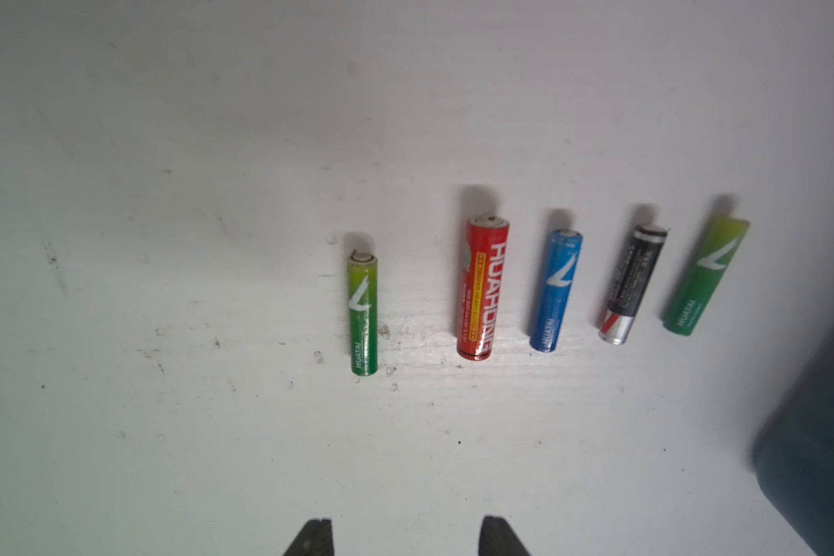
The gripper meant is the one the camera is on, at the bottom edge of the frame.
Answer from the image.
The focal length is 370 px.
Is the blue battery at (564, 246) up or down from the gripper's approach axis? up
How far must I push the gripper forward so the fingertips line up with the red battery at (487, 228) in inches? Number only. 2.1
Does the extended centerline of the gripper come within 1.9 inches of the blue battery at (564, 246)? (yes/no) no
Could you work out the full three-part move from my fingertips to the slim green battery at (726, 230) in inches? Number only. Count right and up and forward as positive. [4.3, 2.3, 2.7]
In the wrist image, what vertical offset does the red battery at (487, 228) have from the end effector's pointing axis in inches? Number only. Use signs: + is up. 2.4
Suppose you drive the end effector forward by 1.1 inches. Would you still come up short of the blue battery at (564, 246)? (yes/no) yes
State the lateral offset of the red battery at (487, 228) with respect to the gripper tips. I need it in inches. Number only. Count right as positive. 0.9
